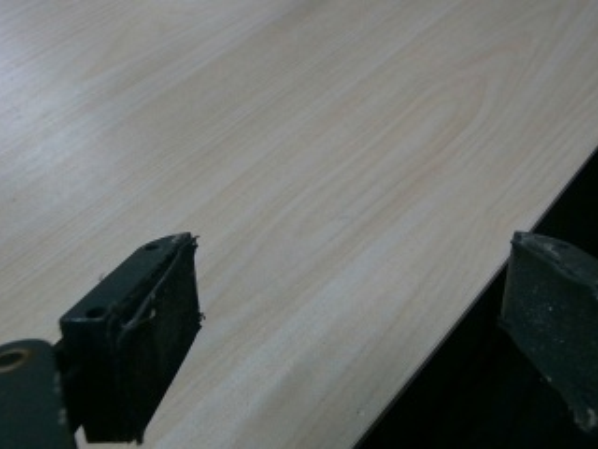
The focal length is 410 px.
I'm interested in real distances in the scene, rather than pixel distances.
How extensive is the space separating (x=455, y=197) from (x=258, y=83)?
0.120 m

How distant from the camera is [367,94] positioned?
0.658 feet

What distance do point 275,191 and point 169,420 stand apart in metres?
0.094

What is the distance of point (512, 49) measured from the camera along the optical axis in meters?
0.205

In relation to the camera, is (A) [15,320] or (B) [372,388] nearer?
(B) [372,388]

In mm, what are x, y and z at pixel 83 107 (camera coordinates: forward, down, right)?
(228, -64, -118)

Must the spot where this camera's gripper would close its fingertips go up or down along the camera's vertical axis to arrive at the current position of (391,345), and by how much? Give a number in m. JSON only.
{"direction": "down", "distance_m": 0.032}

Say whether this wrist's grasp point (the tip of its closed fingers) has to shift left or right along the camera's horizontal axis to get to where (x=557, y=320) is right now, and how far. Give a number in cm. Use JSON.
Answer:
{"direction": "right", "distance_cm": 3.5}

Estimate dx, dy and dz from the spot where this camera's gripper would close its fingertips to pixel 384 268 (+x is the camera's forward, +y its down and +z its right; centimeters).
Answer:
(3.5, 0.9, 1.6)

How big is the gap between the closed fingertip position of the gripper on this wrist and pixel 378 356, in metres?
0.042

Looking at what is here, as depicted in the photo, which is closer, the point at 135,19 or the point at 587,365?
the point at 587,365

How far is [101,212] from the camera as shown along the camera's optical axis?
0.183 m

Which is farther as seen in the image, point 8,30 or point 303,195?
point 8,30

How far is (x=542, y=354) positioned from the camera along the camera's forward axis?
0.264 ft

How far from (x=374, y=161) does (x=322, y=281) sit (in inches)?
2.39

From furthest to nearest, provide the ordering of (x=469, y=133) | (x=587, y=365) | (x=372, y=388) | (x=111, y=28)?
(x=111, y=28) → (x=469, y=133) → (x=372, y=388) → (x=587, y=365)

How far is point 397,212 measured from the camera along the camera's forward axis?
16.1 cm

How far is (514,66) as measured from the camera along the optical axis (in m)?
0.198

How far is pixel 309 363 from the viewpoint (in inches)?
5.27

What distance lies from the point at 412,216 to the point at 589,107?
0.102 m

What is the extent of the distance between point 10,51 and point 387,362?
303 mm

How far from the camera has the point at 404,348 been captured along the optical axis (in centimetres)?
13.2

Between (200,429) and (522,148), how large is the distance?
16.4 cm

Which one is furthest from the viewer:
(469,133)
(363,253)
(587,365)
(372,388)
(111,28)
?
(111,28)

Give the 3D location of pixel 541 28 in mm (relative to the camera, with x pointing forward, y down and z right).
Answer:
(211, -105, 130)

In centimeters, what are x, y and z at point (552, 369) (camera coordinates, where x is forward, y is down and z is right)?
(7.7, 2.9, 5.0)

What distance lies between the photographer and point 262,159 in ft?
0.612
